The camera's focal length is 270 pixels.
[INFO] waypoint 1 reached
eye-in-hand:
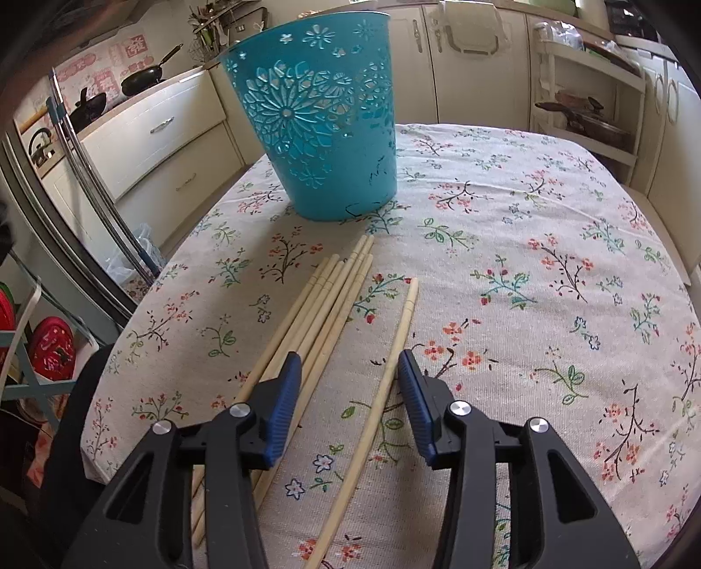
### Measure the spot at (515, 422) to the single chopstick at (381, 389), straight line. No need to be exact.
About 7 centimetres

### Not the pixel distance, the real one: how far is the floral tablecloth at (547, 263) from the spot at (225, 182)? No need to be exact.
About 155 centimetres

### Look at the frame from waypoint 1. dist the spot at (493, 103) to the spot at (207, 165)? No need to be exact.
About 134 centimetres

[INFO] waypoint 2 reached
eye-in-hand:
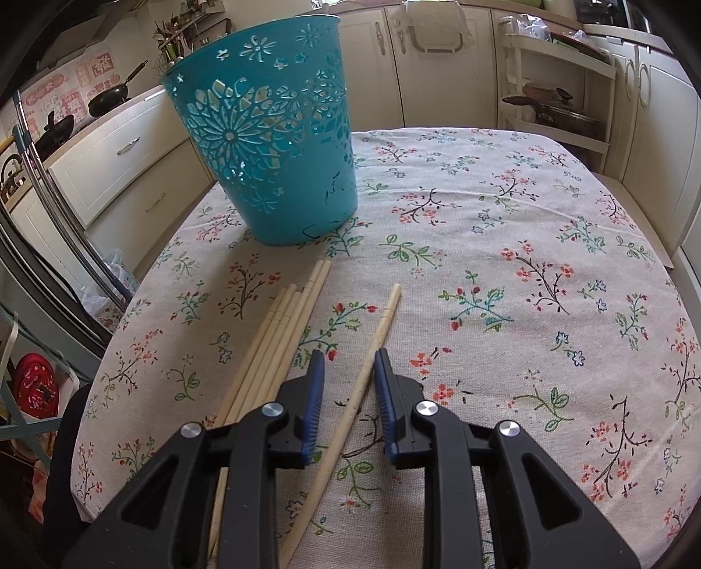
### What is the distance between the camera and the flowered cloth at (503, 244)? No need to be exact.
About 16 centimetres

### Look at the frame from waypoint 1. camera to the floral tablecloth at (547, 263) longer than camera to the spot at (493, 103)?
Nope

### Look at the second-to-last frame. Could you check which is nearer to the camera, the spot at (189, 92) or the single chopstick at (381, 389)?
The single chopstick at (381, 389)

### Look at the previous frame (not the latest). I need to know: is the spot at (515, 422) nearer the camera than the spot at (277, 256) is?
Yep

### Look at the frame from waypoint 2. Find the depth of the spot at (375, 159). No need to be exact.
About 27 centimetres

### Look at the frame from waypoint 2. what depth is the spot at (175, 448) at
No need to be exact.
About 5 centimetres

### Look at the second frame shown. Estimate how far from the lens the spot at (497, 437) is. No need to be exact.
About 6 centimetres

